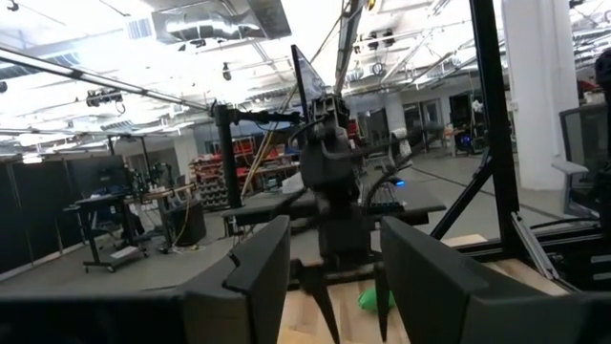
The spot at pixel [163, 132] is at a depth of 517 centimetres.
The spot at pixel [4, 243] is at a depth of 333 centimetres.
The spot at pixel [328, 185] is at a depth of 36 centimetres.
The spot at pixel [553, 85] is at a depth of 317 centimetres.
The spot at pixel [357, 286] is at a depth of 81 centimetres.
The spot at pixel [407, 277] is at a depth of 8 centimetres.
